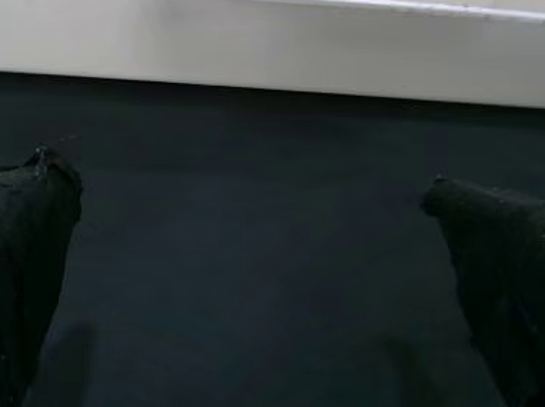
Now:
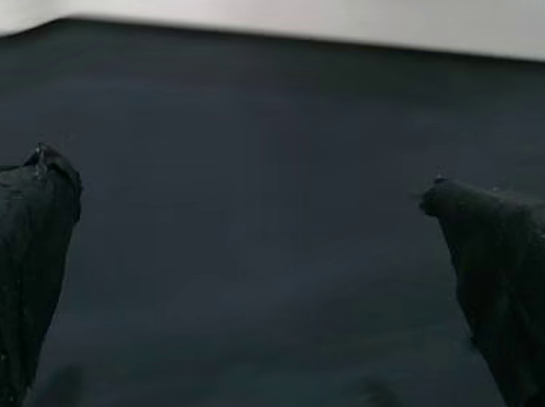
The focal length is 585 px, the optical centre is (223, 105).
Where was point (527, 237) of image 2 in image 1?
on the gripper
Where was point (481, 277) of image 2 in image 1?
on the gripper
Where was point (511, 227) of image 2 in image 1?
on the gripper
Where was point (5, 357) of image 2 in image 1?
on the gripper
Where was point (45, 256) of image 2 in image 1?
on the gripper
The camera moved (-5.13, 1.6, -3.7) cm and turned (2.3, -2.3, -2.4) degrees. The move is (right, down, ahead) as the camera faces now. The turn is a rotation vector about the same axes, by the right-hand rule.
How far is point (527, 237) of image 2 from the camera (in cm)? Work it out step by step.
In image 1: it moves with the camera, so can't triangulate
Depth ≈ 7.7 cm
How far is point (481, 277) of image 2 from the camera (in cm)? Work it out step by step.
In image 1: it moves with the camera, so can't triangulate
Depth ≈ 8.8 cm
